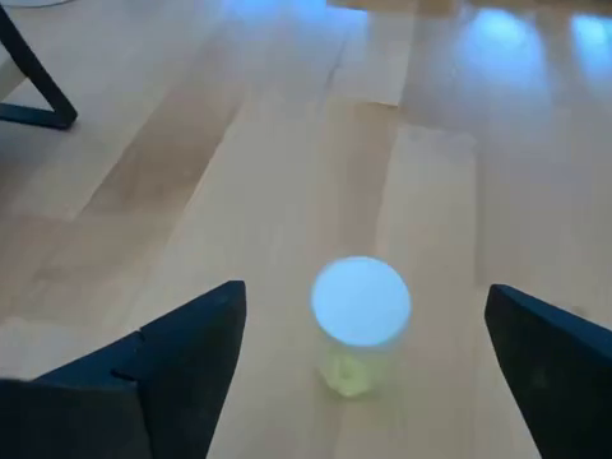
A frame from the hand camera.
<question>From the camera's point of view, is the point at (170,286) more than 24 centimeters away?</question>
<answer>no</answer>
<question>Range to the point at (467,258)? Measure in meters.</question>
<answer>0.184 meters</answer>
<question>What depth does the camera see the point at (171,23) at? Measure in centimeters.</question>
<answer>30.6 centimeters</answer>
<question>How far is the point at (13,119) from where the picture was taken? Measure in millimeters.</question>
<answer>242 millimeters</answer>
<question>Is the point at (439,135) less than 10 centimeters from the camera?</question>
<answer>no</answer>
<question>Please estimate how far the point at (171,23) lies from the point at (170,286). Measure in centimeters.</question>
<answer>21.9 centimeters</answer>
